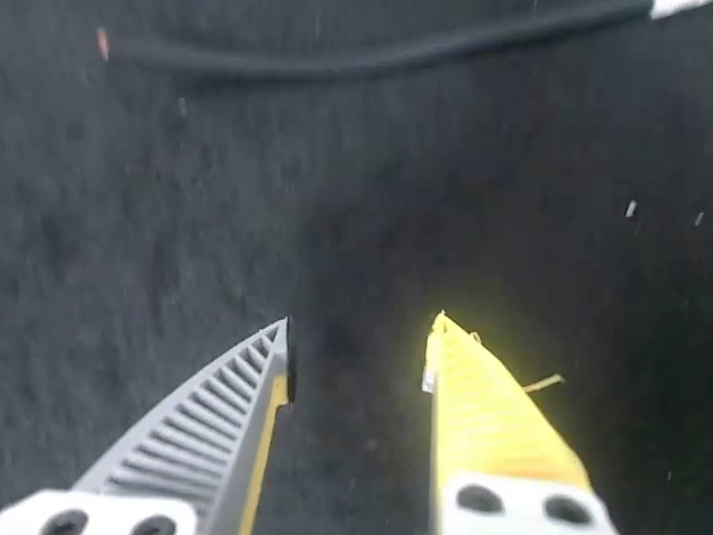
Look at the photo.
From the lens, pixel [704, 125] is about 12.9 centimeters away.
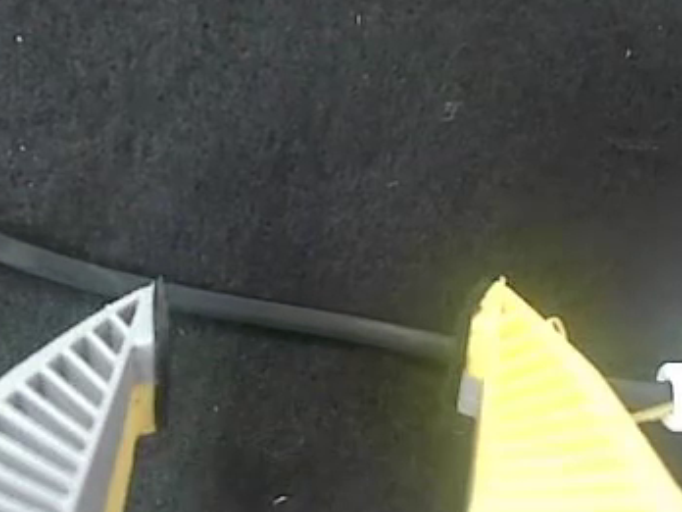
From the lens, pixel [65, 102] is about 15.6 centimeters away.
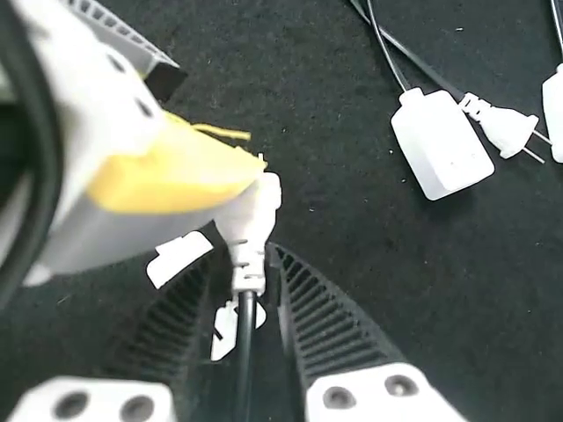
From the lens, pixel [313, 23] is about 21.9 centimeters away.
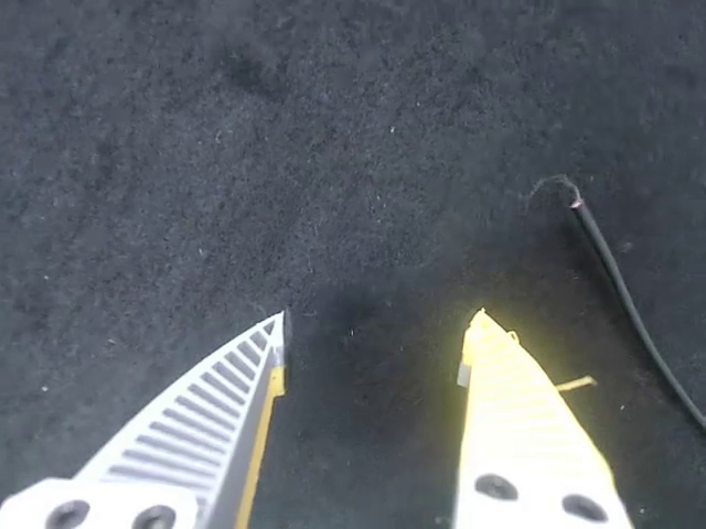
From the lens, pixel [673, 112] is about 15.6 centimeters away.
